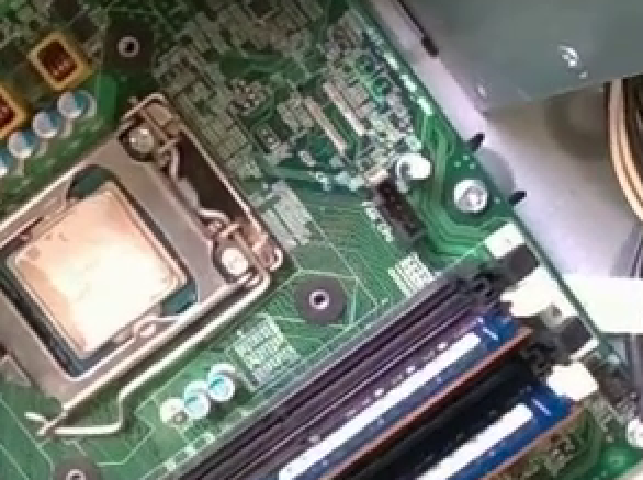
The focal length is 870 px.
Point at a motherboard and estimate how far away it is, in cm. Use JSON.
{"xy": [80, 207], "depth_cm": 20.2}
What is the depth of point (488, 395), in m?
0.194
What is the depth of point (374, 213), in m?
0.206
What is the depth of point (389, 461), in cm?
19.4
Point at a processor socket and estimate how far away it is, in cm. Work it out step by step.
Position in the image: (139, 250)
Opposite edges: (16, 362), (229, 179)
Apparent span = √((229 − 16)² + (362 − 179)²) = 281 px
Real span ≈ 6.7 cm
Depth = focal length × real span / apparent span = 870 × 6.7 / 281 = 20.7 cm
